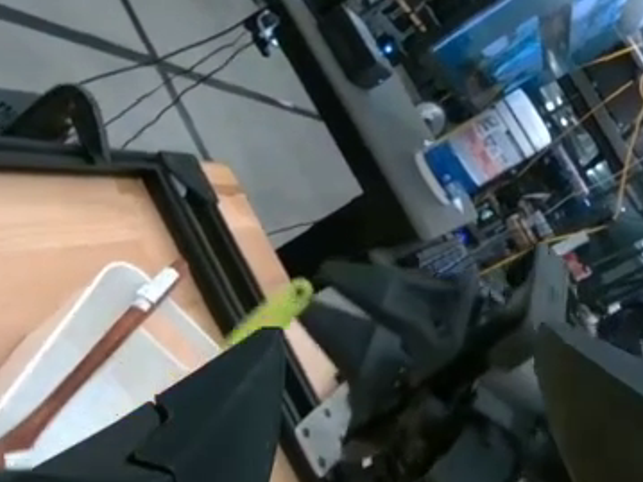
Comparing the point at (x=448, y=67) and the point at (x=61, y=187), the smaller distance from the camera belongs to the point at (x=61, y=187).
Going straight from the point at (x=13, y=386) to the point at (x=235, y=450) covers 22.8 cm.
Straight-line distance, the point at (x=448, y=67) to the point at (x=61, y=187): 57.6 cm.
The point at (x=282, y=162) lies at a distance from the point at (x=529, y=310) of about 306.1 cm.
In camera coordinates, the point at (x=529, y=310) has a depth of 23.6 cm.
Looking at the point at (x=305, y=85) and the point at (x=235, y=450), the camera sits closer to the point at (x=235, y=450).
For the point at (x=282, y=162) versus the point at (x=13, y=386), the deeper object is the point at (x=282, y=162).
